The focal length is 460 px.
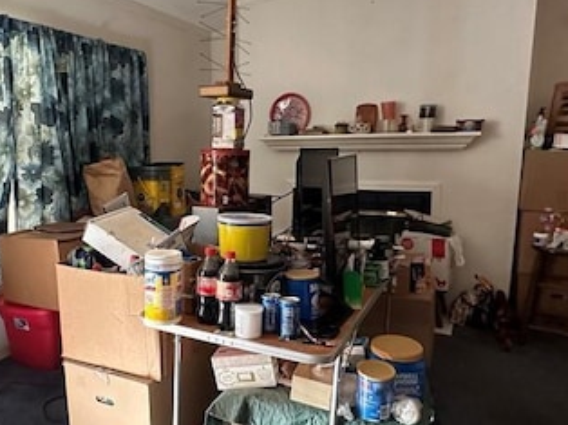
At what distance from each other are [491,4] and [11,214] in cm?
323

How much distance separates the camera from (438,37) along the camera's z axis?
130 inches

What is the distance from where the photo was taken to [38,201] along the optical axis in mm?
2593

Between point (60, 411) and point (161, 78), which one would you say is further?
point (161, 78)

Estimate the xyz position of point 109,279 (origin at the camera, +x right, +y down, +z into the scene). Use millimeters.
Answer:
(-619, 235, 1526)

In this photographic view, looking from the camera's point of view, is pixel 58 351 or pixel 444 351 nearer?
pixel 58 351

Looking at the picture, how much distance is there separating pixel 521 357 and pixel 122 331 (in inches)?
92.1

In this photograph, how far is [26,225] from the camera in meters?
2.58

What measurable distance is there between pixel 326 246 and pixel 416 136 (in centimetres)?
199

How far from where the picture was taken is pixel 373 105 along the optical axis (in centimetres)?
349

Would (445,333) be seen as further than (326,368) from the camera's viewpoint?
Yes

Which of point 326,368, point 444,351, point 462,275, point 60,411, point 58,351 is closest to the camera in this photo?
point 326,368

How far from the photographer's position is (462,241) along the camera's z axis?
3353 mm

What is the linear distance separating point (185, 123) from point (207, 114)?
42 cm

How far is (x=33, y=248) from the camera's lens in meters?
2.30

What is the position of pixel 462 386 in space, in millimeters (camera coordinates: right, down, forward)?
(873, 885, 2463)

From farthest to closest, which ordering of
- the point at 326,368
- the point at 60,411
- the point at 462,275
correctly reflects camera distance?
the point at 462,275
the point at 60,411
the point at 326,368

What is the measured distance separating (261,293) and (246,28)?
10.3 ft

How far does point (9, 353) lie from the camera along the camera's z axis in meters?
2.52

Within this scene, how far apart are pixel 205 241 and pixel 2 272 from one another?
1.51m

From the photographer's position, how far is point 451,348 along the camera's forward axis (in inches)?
114

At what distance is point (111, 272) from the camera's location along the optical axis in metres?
1.54

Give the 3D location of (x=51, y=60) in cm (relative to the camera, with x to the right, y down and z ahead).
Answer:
(-143, -92, 263)
